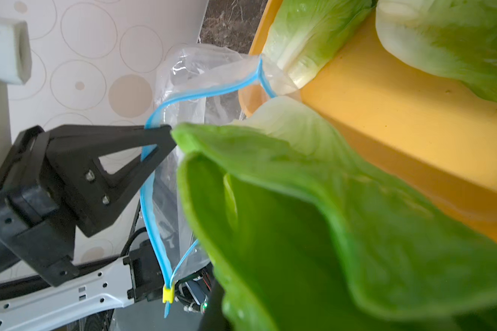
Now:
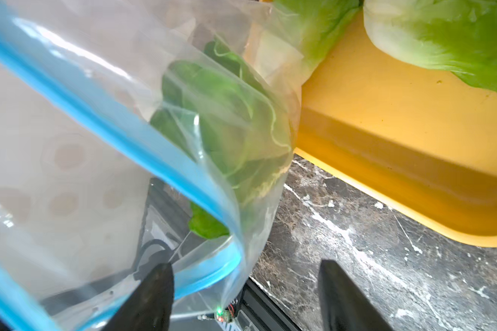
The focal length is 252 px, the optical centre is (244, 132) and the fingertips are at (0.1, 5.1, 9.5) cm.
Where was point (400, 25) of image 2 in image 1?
[413, 28]
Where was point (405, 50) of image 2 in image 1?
[415, 55]
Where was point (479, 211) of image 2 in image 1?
[478, 226]
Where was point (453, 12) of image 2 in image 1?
[469, 17]
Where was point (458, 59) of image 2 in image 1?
[471, 68]
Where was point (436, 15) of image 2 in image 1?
[451, 20]
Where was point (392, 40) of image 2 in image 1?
[403, 43]
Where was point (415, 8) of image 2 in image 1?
[430, 11]
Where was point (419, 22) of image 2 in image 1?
[433, 26]
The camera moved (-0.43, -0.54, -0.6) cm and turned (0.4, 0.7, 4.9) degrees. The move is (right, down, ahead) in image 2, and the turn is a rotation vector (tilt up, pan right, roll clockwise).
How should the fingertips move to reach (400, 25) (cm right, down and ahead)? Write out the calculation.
Same point in image 1: (413, 28)
Lens distortion: small
Without the rotation = (413, 28) rotated by (-0.4, -0.7, -4.9) degrees = (399, 17)
Disparity in y = 17 − 25 = -8 px, too small to triangulate
Depth by eye ≈ 24.5 cm
Right of the camera ≈ 15.2 cm
Down from the camera ≈ -9.7 cm
Offset = (right, down, depth) − fingertips = (15.2, -9.7, 24.5) − (0.1, 5.1, 9.5) = (15.1, -14.8, 15.0) cm
Is that point where the fingertips would close? no
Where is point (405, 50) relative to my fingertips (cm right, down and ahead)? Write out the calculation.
Same point in image 1: (415, 55)
Lens distortion: small
Without the rotation = (415, 55) rotated by (-0.4, -0.7, -4.9) degrees = (403, 43)
Disparity in y = 43 − 50 = -7 px, too small to triangulate
Depth by eye ≈ 25.2 cm
Right of the camera ≈ 16.0 cm
Down from the camera ≈ -7.6 cm
Offset = (right, down, depth) − fingertips = (16.0, -7.6, 25.2) − (0.1, 5.1, 9.5) = (15.9, -12.7, 15.7) cm
Is that point where the fingertips would close? no
